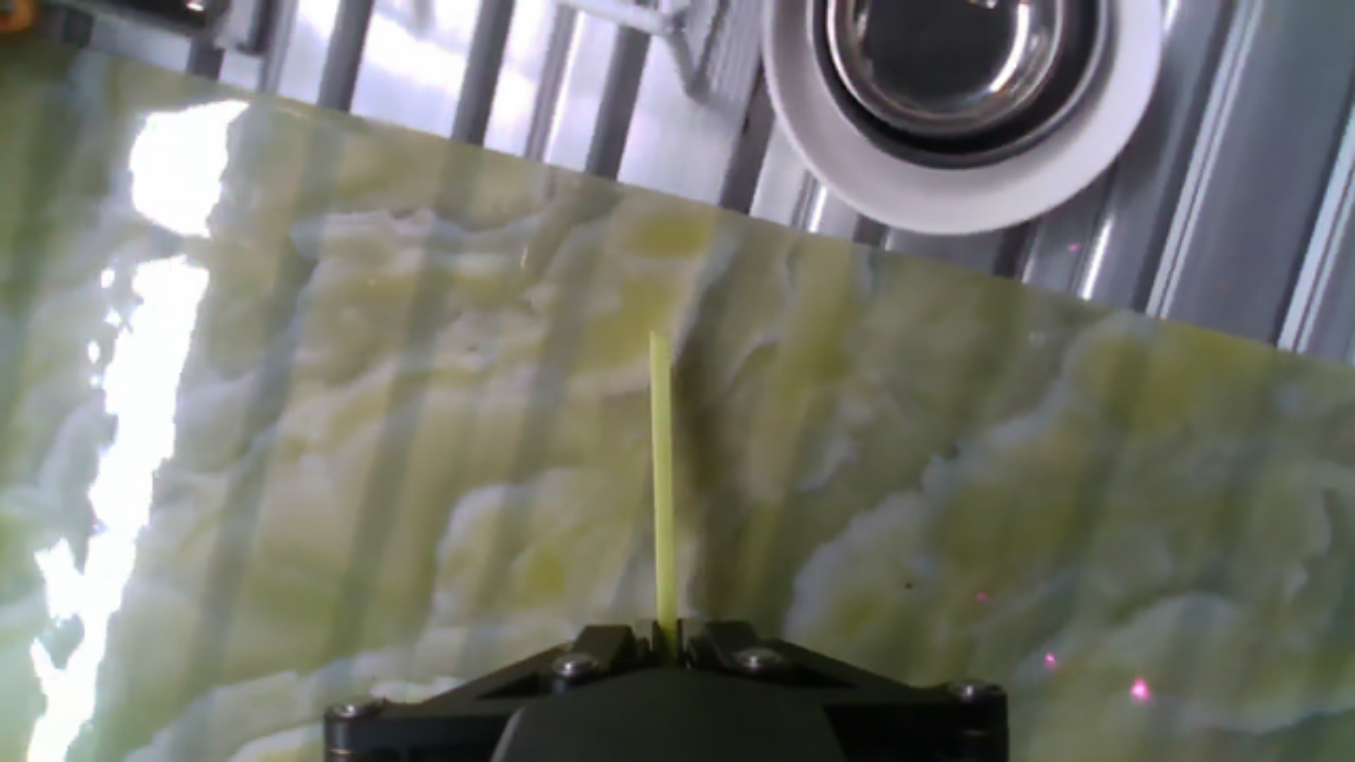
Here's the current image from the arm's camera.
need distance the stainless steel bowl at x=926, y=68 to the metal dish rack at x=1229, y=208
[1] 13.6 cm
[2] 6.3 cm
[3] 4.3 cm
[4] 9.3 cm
4
